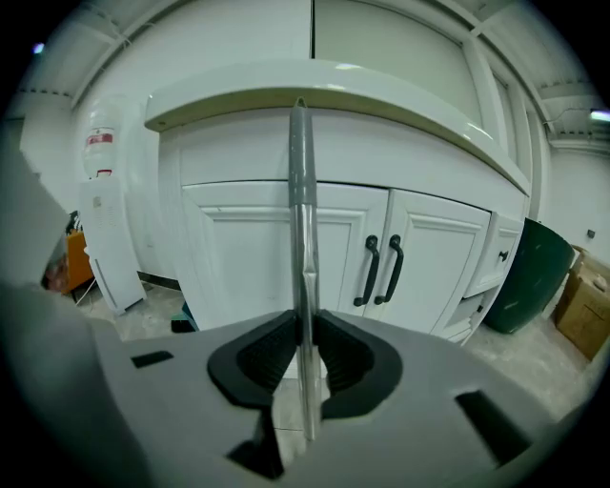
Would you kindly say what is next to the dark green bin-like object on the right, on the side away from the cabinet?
A brown cardboard box.

Length of the straight line joining the white vanity at [238, 248] and the spot at [197, 246]?
Roughly 0.068 m.

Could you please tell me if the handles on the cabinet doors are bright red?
No, the handles on the cabinet doors are black.

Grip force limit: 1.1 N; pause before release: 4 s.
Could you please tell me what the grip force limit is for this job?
The grip force limit is 1.1 N.

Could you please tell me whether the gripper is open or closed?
The gripper is closed around a long, thin object with a grey end.

